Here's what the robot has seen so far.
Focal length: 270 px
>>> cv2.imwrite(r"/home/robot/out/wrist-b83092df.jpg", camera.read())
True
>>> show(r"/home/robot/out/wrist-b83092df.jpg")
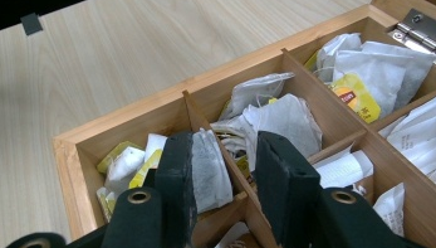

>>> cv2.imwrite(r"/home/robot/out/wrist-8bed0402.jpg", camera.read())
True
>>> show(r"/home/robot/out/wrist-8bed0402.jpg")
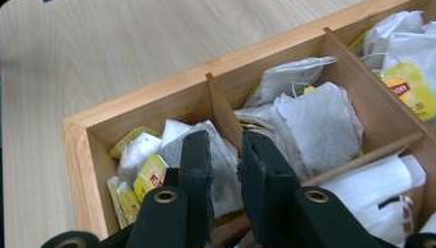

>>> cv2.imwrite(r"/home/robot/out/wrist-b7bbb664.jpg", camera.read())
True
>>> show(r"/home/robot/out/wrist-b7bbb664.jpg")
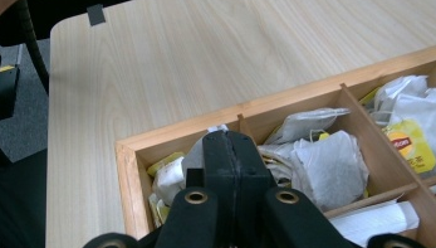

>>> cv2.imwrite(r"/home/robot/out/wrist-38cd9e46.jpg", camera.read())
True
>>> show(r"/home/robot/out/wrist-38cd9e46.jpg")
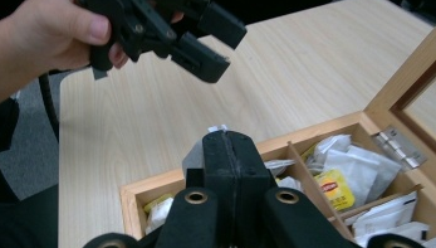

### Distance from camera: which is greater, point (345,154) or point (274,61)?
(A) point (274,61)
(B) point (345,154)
A

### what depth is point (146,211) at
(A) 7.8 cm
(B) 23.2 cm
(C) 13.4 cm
B

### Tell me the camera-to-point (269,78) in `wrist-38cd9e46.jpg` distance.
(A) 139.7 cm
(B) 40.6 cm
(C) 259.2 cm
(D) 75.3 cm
B

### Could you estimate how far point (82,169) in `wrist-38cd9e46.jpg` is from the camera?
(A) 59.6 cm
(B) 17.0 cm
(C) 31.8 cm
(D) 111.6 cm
C

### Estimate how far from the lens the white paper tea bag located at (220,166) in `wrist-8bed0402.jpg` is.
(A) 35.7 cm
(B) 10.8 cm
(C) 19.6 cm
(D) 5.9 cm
B

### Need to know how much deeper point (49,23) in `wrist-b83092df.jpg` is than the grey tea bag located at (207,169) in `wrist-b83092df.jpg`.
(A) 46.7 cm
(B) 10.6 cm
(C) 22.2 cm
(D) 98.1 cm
C

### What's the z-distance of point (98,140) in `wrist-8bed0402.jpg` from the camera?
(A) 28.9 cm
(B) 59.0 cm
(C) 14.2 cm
C

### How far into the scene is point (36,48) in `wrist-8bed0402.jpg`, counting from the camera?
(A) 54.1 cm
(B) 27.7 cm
B

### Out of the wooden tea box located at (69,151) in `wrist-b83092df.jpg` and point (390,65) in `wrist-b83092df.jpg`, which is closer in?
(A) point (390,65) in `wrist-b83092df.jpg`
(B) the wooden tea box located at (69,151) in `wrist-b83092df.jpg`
B

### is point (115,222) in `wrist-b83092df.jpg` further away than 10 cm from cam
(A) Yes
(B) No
B

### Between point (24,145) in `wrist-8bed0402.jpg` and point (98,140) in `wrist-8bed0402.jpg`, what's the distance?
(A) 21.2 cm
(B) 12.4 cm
B

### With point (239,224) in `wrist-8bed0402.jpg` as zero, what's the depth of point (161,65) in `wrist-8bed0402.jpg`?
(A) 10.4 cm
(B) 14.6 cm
B

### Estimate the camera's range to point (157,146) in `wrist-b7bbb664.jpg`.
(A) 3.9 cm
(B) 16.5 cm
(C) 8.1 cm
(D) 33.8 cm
B

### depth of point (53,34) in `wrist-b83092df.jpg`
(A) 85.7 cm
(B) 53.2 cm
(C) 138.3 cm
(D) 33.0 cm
D

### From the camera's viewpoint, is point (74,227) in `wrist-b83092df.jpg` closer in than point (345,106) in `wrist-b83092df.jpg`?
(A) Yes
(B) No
A

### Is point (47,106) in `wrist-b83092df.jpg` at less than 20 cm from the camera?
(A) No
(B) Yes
A

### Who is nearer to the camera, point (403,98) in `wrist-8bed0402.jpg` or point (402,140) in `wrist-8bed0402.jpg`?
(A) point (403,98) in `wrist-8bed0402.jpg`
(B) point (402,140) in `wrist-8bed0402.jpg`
B

